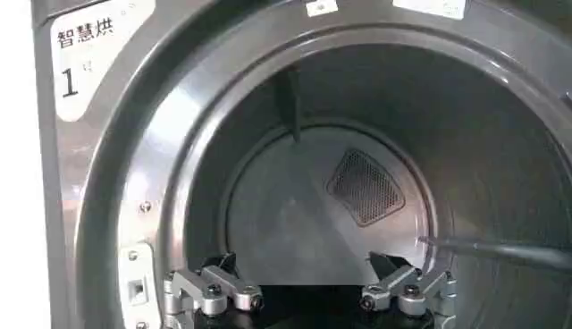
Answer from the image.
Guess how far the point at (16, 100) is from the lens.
29.6cm

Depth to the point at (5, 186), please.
27.9cm

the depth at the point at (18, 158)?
28.4cm

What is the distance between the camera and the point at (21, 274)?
26.4cm

